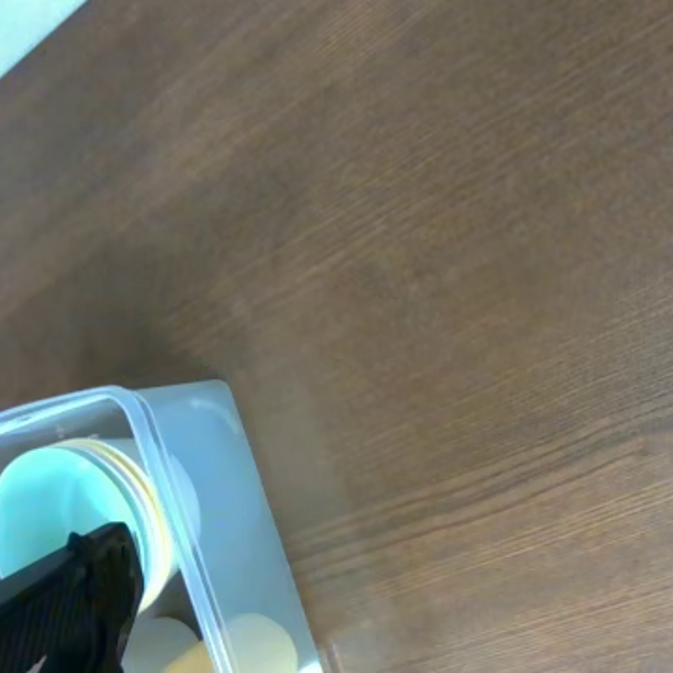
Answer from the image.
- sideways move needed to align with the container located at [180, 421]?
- That's 5.5 in left.
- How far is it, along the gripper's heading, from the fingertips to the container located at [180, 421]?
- Still 8.4 in.
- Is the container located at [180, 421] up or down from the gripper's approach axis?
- It's down in the gripper's frame.
